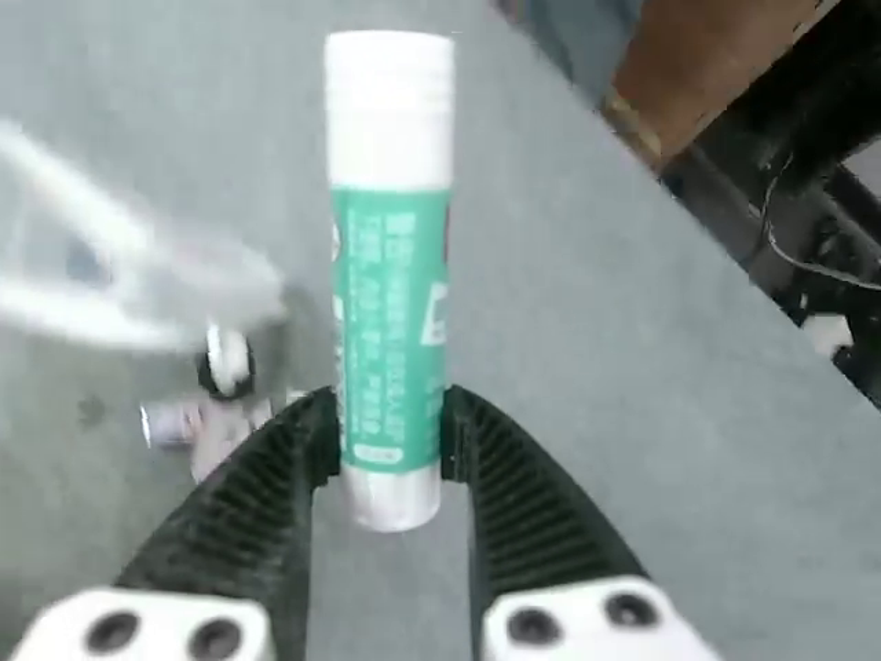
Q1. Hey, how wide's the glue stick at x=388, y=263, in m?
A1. about 0.021 m

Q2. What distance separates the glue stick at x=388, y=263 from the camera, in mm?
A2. about 113 mm

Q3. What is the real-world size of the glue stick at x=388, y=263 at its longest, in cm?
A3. about 9.4 cm

